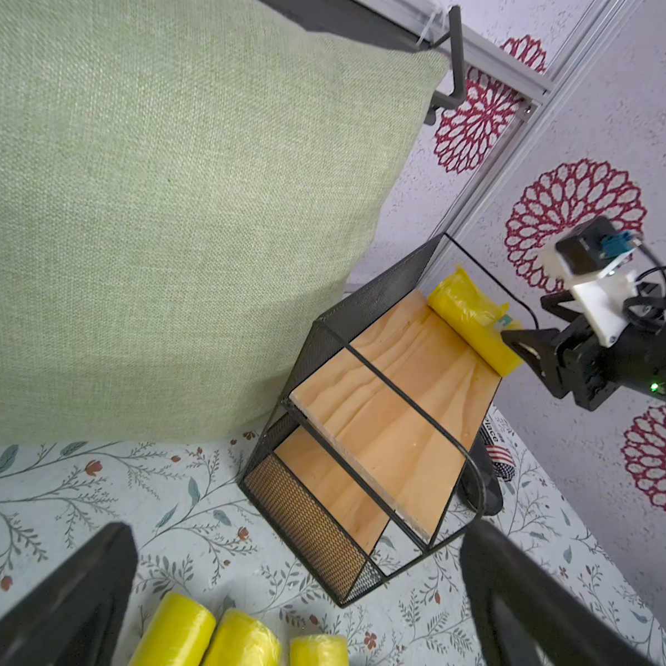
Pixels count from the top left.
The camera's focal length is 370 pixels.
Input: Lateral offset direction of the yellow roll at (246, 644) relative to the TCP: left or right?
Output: left
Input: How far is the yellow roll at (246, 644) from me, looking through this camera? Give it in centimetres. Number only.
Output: 30.1
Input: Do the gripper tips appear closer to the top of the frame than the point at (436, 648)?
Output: yes
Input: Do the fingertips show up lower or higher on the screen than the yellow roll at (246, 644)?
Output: higher
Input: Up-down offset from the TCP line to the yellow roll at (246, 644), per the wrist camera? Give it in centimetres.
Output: 26.0 down
